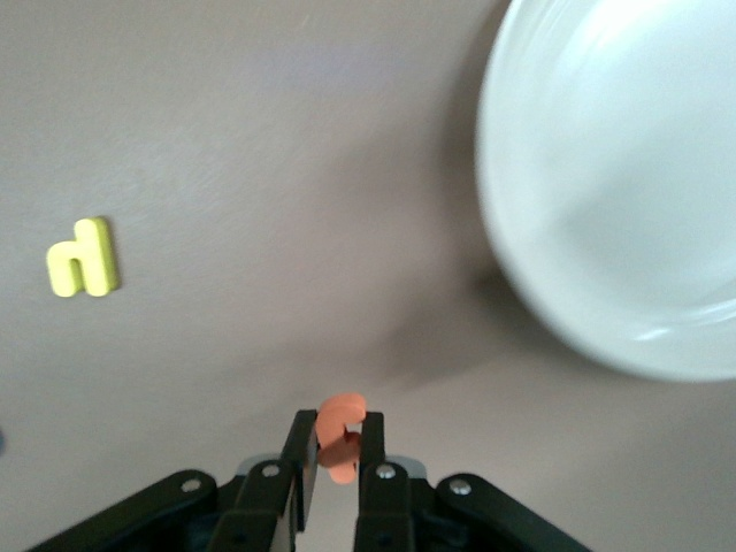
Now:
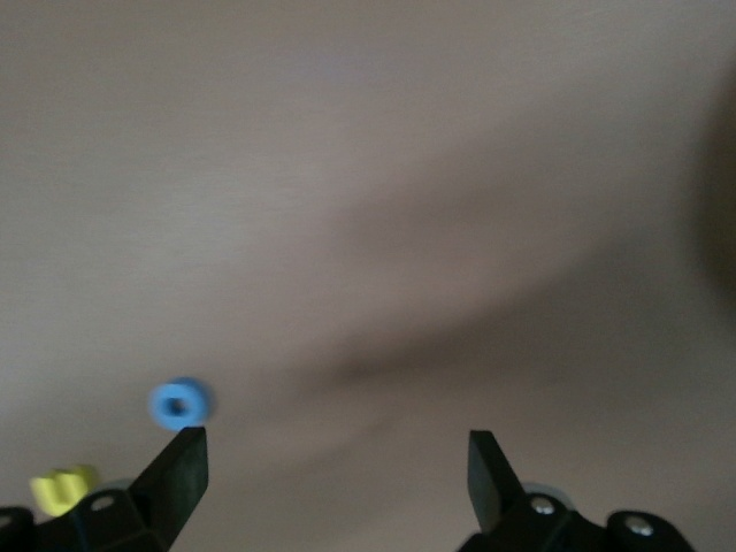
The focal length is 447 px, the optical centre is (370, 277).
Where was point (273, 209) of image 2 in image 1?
[21, 247]
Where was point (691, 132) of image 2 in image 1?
[425, 139]
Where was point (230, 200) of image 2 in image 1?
out of view
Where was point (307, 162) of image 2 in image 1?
[45, 197]
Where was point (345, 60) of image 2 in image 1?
[61, 88]
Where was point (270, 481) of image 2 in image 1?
[78, 509]
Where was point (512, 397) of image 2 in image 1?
[294, 410]
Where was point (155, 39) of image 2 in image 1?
out of view
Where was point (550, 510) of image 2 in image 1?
on the gripper
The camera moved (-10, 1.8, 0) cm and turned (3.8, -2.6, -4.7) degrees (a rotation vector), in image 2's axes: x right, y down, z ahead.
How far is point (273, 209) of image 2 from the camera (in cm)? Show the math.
In image 1: (21, 247)
Lens distortion: small
Without the rotation = (21, 247) rotated by (-3.8, 2.6, 4.7) degrees = (56, 251)
Parallax in x = 56 - 273 = -217 px
Pixels from centre = 56 - 370 = -314 px
Depth = (focal length · move right - pixels from centre · move ahead) / parallax = (447 · (-10) - (-314) · 0) / (-217) = (-4470 - 0) / (-217) = -4470 / (-217) = 20.6 cm
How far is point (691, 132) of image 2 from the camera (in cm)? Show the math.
In image 1: (425, 139)
Lens distortion: small
Without the rotation = (425, 139) rotated by (-3.8, 2.6, 4.7) degrees = (454, 176)
Parallax in x = 454 - 691 = -237 px
Pixels from centre = 454 - 370 = 84 px
Depth = (focal length · move right - pixels from centre · move ahead) / parallax = (447 · (-10) - 84 · 0) / (-237) = (-4470 - 0) / (-237) = -4470 / (-237) = 18.9 cm
